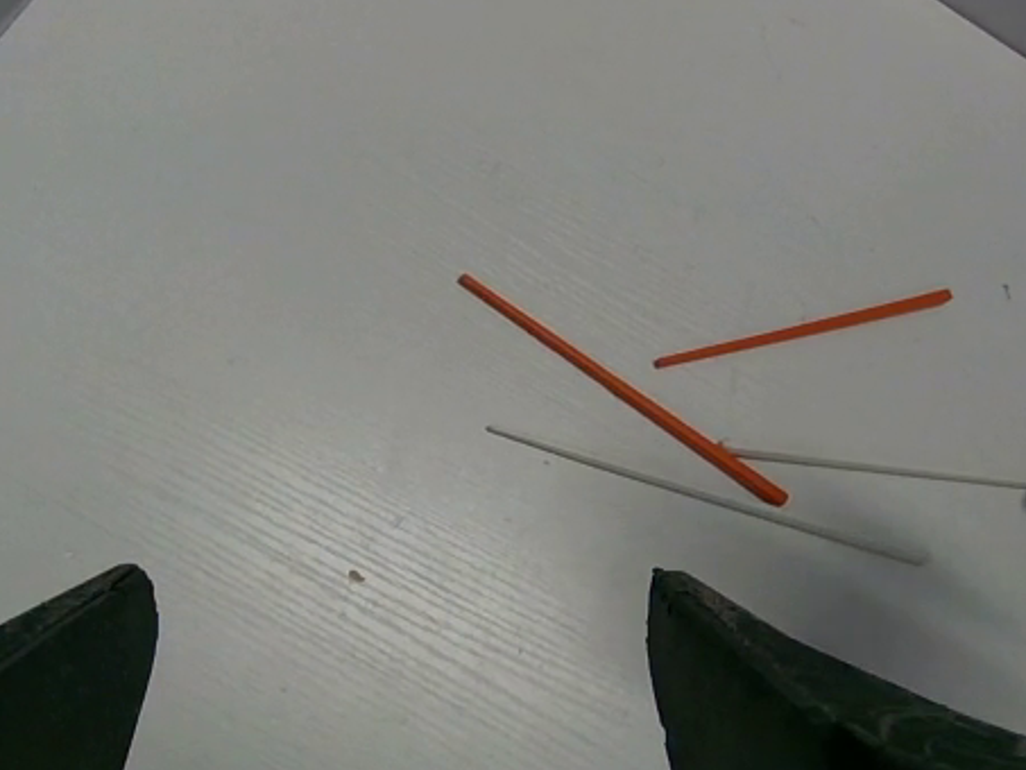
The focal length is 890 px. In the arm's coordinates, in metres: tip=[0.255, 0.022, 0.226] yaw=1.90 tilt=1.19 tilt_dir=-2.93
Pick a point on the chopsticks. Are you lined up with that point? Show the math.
Chopsticks: at (623, 390)
Going straight down, the gripper lands at: (267, 681)
Gap right in the picture: about 0.158 m
Gap up in the picture: about 0.137 m
Picture right, in the arm's axes = (cos(yaw), sin(yaw)) = (cos(1.90), sin(1.90)) = (-0.323, 0.946)
Picture up, in the arm's axes = (-sin(yaw), cos(yaw)) = (-0.946, -0.323)
Move = gap right * picture right + gap up * picture up = 0.158 * (-0.323, 0.946) + 0.137 * (-0.946, -0.323) = (-0.181, 0.105) m
Target = tip + move = (0.255, 0.022) + (-0.181, 0.105) = (0.074, 0.127) m
Distance to move = sqrt((-0.181)^2 + 0.105^2) = 0.209 m
Lined up (within 0.02 m)? 0.209 >= 0.02, so no
